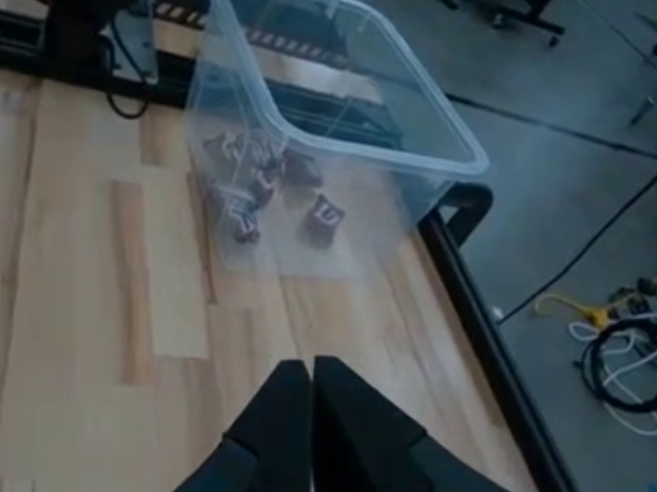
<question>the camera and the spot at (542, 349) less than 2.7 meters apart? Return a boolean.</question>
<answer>true</answer>
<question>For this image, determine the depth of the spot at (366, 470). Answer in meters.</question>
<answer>0.067 meters</answer>
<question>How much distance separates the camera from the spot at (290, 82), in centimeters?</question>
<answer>64.1 centimeters</answer>
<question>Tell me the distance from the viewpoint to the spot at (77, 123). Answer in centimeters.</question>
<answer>53.1 centimeters</answer>
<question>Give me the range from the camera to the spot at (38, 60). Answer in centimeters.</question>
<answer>54.4 centimeters</answer>
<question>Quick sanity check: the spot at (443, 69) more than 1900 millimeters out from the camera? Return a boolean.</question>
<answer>true</answer>
